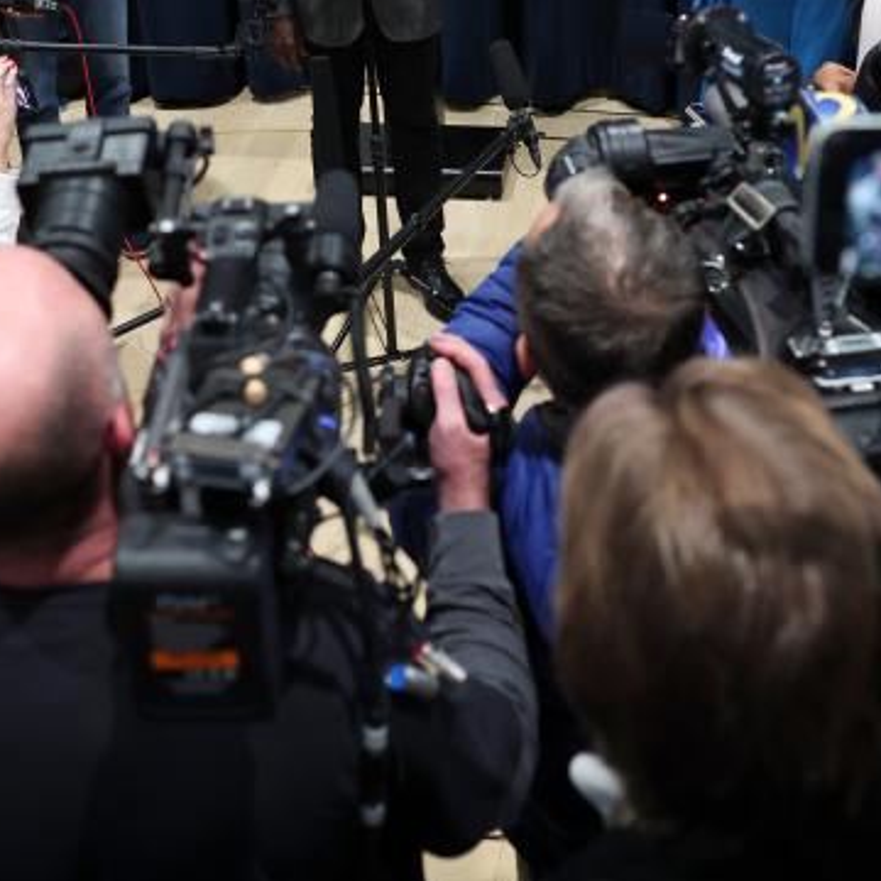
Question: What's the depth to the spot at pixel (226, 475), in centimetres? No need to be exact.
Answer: I'd say 131 centimetres.

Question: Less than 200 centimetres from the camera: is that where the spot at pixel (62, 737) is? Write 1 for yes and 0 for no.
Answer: 1

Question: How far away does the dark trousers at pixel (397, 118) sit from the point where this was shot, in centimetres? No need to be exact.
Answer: Its depth is about 404 centimetres.

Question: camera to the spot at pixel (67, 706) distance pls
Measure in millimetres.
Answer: Approximately 1396 millimetres.

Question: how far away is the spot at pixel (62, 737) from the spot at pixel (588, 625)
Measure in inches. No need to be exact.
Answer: roughly 20 inches

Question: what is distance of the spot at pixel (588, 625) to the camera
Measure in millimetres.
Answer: Estimated at 1213 millimetres.

